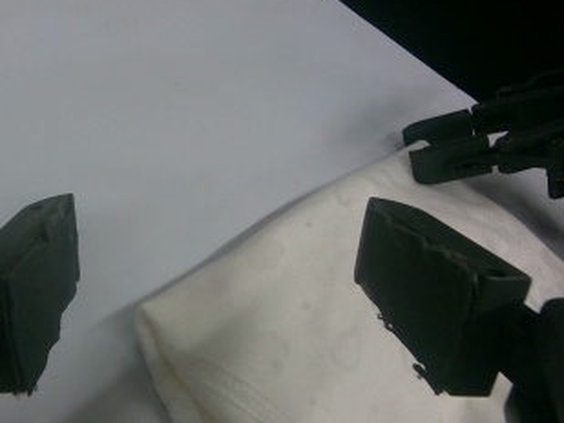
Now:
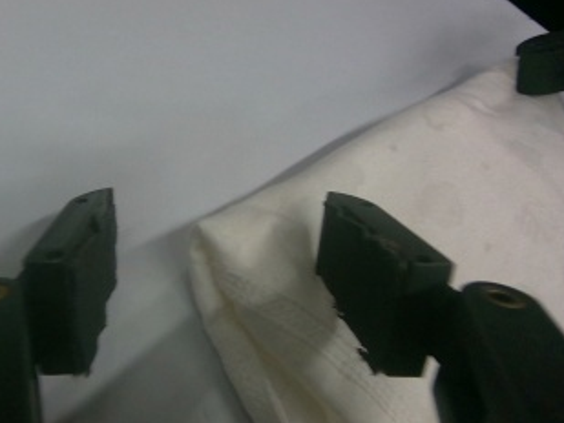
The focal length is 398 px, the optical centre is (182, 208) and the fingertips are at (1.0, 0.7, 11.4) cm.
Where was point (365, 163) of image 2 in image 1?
[285, 239]
